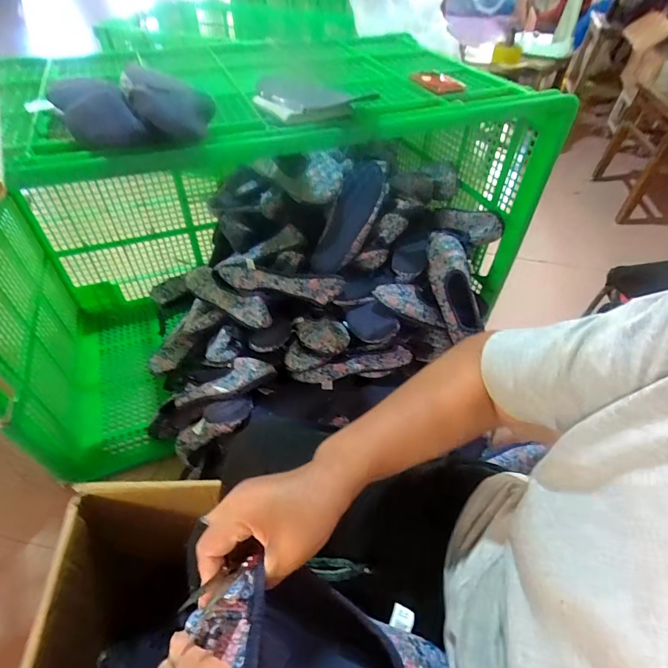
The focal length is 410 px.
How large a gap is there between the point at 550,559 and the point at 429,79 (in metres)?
0.716

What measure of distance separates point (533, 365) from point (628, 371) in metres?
0.074

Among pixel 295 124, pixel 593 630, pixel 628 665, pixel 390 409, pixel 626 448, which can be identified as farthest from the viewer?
pixel 295 124

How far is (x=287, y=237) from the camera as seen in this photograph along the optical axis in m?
1.010

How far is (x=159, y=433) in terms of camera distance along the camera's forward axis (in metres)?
0.912

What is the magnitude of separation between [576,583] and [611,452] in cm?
8.5

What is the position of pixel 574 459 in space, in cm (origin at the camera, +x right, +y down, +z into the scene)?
(17.3, 9.0, 29.2)

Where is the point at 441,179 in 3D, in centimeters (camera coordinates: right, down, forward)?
(25.0, -36.0, 94.4)

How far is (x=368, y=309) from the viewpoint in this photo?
0.864 meters

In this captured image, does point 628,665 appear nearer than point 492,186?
Yes

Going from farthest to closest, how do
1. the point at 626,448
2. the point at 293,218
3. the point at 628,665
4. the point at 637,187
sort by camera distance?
the point at 637,187 > the point at 293,218 > the point at 626,448 > the point at 628,665

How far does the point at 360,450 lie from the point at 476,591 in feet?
0.542

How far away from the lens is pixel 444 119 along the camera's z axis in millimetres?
614

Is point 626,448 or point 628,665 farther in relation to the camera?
point 626,448

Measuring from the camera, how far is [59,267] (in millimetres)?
1067

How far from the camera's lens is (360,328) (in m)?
0.835

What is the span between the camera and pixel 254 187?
970 millimetres

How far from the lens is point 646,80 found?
165.6 centimetres

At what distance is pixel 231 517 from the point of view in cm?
29.4

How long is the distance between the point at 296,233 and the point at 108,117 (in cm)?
56.1

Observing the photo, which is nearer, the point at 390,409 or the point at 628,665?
the point at 628,665

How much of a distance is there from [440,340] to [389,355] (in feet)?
0.434

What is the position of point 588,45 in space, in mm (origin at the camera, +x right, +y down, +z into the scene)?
(1304, -1483, 2079)
